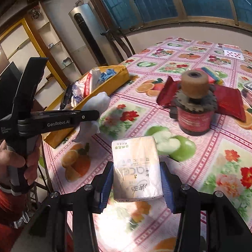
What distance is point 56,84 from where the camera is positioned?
1.795 metres

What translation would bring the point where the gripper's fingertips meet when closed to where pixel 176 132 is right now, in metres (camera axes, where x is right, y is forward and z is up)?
(0.068, 0.051, 0.035)

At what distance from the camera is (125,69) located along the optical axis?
0.338 m

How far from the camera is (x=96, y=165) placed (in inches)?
7.52

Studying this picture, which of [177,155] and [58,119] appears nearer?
[58,119]

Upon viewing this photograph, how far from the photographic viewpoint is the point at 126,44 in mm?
1421

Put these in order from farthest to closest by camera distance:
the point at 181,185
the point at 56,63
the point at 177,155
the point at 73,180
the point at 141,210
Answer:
the point at 56,63, the point at 73,180, the point at 177,155, the point at 141,210, the point at 181,185

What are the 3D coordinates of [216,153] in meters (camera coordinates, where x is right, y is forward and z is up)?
(0.124, 0.126, -0.036)

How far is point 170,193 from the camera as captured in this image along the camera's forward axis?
66mm

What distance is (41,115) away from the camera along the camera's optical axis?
0.118m

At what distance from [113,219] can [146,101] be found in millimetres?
229

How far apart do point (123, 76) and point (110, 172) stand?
30.6cm

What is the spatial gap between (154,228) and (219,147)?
14.0 centimetres

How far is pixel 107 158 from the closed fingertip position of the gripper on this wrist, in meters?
0.081

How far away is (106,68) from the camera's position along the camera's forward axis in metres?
0.423

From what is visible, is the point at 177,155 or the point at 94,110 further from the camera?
the point at 94,110

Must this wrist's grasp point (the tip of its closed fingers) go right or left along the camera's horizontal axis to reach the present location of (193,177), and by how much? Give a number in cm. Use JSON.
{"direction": "right", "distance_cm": 7.2}

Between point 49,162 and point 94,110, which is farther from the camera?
point 49,162

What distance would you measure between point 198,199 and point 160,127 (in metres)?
0.150

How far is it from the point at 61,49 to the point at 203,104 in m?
2.316

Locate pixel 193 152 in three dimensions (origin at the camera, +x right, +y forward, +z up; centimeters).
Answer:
(9.3, 14.4, -3.6)

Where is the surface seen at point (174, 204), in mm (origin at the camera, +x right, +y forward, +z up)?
(28, 57, -48)

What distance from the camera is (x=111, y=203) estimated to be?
5.37 inches

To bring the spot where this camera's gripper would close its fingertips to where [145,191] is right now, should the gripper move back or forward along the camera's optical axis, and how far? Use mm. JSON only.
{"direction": "back", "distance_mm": 35}

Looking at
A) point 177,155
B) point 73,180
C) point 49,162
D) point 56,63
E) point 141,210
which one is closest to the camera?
point 141,210

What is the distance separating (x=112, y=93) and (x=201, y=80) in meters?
0.276

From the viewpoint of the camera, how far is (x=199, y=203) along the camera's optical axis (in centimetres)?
5.0
